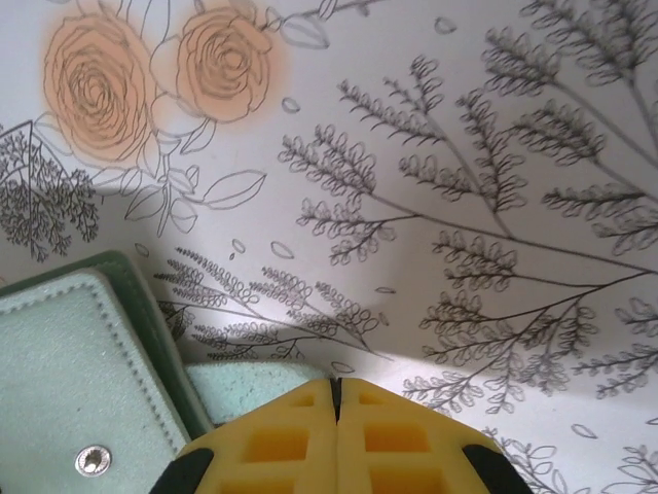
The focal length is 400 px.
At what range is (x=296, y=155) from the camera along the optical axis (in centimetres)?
9.9

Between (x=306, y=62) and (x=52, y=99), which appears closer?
(x=306, y=62)

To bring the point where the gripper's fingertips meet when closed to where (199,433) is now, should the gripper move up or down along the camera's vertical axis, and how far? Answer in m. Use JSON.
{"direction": "down", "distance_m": 0.022}

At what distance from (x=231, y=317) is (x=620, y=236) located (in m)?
0.100

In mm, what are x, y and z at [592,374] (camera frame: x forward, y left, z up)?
(92, -60, -29)

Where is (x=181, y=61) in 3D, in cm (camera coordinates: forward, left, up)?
(10.1, 3.8, 4.7)

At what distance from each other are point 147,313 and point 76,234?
4.2 cm

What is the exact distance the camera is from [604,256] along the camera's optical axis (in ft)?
0.275

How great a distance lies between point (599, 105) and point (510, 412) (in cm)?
7.3

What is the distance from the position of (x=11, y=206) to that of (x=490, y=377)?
0.161 m

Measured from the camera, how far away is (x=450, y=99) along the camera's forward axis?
0.085m

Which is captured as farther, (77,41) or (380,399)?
(77,41)

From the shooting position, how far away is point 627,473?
9.6 cm

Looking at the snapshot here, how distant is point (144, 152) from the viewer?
0.113m

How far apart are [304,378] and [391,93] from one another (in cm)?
8.0

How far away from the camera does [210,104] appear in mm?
102

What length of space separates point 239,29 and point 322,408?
8.6 centimetres

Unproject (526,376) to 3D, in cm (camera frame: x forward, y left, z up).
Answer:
(9.7, -4.7, -3.1)

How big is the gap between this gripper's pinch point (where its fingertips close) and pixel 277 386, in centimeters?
3.2

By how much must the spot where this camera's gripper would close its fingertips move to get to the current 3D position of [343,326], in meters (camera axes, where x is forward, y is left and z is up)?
(0.015, -0.002, 0.014)

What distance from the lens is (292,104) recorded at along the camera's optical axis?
9.6cm

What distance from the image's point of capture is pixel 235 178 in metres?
0.106

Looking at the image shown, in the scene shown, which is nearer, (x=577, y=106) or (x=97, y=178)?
(x=577, y=106)

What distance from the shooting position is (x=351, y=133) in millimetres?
93

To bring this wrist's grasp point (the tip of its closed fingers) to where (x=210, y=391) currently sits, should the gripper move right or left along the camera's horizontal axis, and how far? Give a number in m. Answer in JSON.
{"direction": "left", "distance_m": 0.039}
